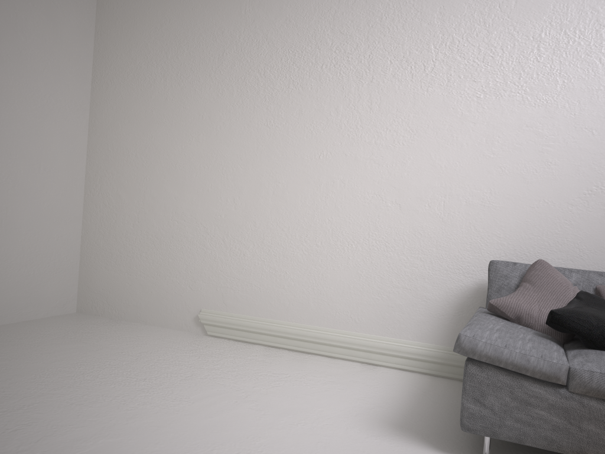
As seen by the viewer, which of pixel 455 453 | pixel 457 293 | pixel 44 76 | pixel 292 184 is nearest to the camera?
pixel 455 453

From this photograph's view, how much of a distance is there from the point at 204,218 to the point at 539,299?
240cm

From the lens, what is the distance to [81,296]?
4.35 meters

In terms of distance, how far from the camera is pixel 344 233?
3493 millimetres

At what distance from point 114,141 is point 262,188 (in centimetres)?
142

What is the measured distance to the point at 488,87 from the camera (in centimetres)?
316

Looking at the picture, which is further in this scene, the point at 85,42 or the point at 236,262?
the point at 85,42

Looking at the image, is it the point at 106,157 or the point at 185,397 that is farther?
the point at 106,157

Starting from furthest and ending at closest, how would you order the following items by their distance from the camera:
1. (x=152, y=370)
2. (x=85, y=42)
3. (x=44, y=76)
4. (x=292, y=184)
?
1. (x=85, y=42)
2. (x=44, y=76)
3. (x=292, y=184)
4. (x=152, y=370)

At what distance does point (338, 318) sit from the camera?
11.5 feet

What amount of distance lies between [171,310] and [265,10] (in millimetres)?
2328

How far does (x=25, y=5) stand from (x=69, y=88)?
646 millimetres

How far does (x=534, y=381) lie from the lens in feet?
6.52

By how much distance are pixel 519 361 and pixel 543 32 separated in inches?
80.1

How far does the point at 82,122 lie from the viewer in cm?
428

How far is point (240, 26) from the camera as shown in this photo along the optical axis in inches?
150

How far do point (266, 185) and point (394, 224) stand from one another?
3.18 ft

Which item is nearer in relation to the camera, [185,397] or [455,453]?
[455,453]

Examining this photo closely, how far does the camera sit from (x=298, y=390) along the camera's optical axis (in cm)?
279

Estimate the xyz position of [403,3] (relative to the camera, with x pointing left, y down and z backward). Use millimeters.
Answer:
(-516, -1440, -3361)

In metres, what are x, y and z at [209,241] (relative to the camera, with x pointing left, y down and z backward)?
(0.85, 0.10, -3.89)

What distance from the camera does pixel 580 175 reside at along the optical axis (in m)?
2.97

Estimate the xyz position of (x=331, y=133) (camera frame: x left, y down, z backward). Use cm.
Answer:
(-5, -63, -354)
